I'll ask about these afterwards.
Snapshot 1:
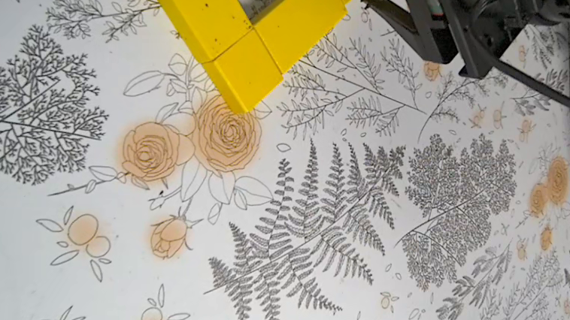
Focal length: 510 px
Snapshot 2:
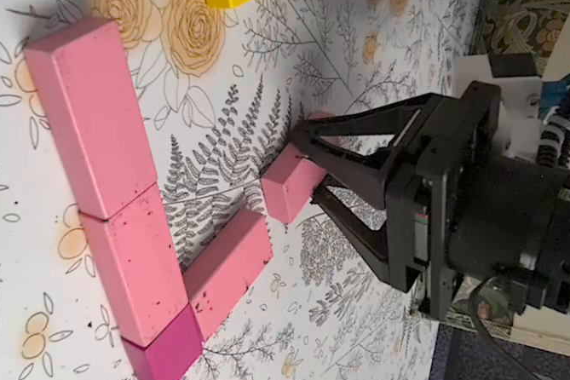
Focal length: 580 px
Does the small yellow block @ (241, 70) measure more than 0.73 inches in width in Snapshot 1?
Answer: yes
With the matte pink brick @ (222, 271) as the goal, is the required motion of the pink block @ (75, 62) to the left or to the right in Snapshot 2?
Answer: right
